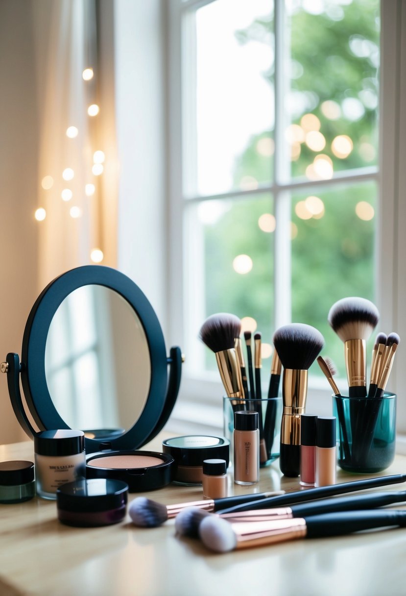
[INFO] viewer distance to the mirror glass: 100.1 cm.
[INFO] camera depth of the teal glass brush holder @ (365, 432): 85.3 cm.
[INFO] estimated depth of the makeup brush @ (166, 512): 74.2 cm.
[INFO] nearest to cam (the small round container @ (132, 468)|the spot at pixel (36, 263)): The small round container @ (132, 468).
